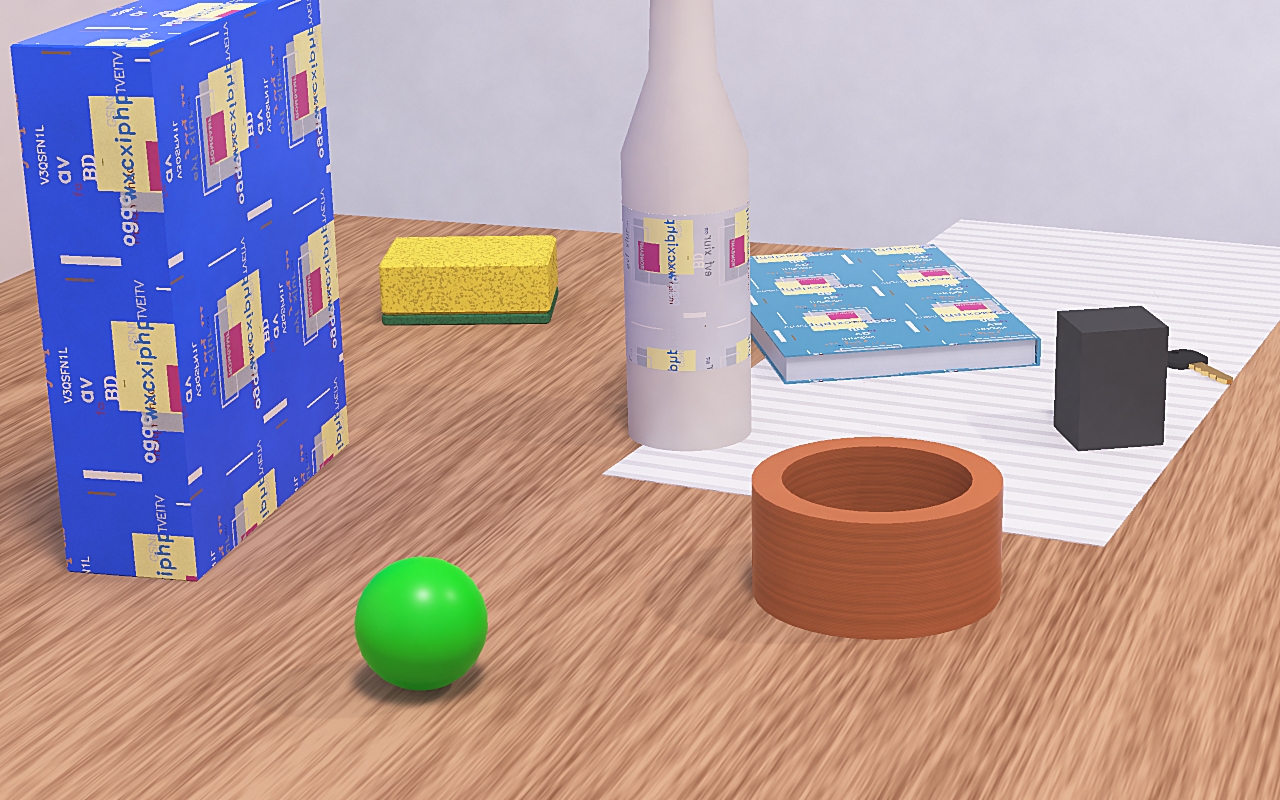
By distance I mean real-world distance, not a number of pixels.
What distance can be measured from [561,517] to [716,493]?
0.074 m

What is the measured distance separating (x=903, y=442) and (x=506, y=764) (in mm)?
250

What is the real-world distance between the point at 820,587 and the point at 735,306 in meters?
0.230

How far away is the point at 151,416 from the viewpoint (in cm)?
95.9

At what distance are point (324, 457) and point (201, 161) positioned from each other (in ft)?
0.645

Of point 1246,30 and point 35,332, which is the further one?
point 1246,30

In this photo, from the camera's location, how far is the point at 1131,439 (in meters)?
1.105

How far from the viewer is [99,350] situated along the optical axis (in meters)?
0.956

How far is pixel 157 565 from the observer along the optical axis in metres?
0.981

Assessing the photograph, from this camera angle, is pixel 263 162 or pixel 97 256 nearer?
pixel 97 256

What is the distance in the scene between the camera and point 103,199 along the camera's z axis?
93.4 cm

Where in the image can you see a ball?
(421, 623)

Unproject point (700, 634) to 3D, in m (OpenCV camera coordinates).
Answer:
(0.024, 0.091, 0.916)

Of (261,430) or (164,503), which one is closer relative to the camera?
(164,503)

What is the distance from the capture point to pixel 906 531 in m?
0.893

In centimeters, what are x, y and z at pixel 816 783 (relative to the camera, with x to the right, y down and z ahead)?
(6.0, 13.0, 79.6)

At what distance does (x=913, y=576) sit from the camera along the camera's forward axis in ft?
2.951

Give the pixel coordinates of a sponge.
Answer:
[469,280]

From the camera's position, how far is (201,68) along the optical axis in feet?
3.135
